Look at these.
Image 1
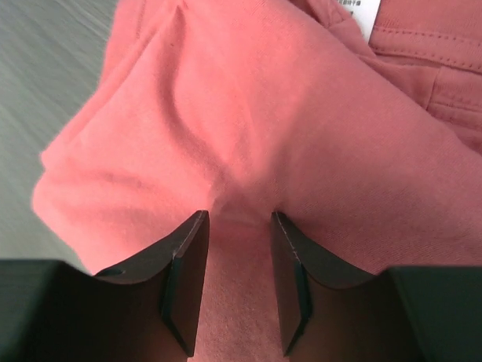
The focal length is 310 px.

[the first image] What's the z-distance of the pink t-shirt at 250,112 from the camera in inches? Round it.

Depth: 5 inches.

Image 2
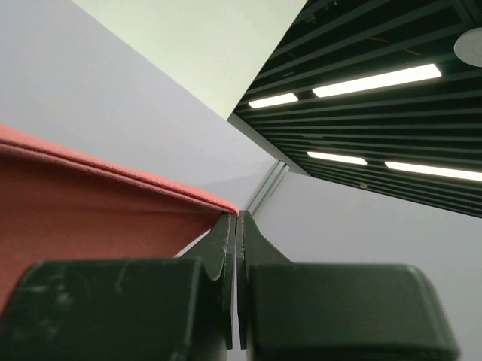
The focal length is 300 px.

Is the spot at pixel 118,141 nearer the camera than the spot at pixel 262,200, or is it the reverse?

It's the spot at pixel 118,141.

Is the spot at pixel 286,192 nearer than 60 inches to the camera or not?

Yes

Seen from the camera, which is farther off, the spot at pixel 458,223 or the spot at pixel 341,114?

The spot at pixel 341,114 sits farther back.

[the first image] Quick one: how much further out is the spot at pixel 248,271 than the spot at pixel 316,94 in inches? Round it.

The spot at pixel 248,271 is farther by 1 inch.

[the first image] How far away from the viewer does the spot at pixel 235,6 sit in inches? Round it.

Somewhere near 5 inches.

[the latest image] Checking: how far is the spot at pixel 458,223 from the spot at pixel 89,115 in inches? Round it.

Estimated: 23 inches.

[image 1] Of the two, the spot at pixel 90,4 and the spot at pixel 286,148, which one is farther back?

The spot at pixel 90,4 is farther.

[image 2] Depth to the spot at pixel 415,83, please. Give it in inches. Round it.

Maybe 50 inches.

